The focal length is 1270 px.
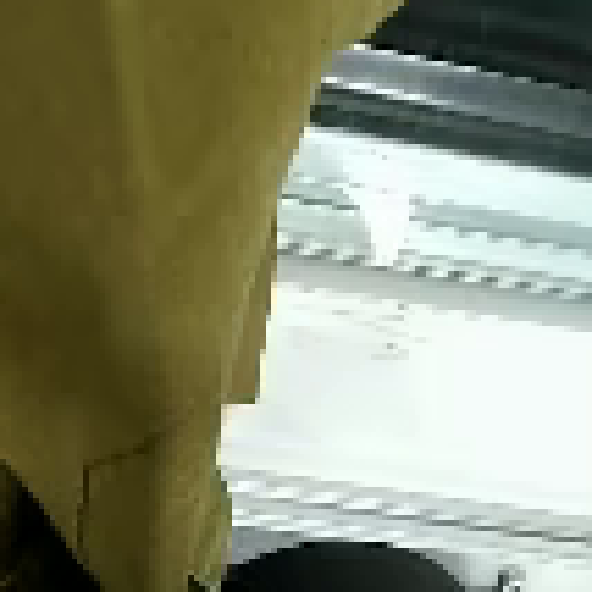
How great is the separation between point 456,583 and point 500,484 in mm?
47

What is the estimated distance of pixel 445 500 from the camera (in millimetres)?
420

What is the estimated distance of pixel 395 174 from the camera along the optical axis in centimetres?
35.3

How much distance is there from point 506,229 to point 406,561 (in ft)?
0.417

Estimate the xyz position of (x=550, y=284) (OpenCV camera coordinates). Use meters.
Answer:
(0.072, -0.002, 0.379)

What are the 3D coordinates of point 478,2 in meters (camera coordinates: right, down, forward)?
(0.043, -0.070, 0.328)

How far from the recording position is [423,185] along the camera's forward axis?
35.5 centimetres

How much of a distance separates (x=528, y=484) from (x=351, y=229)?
116 millimetres

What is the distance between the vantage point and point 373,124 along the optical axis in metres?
0.344

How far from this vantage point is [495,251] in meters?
0.370

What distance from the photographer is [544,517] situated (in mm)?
429

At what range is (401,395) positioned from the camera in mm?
394

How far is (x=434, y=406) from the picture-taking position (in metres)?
0.397

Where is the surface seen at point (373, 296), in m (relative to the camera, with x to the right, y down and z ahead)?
(0.022, 0.000, 0.372)

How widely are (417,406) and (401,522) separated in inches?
1.90

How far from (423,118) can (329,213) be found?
3.5cm

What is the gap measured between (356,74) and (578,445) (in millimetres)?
149

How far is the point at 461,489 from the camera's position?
419 mm
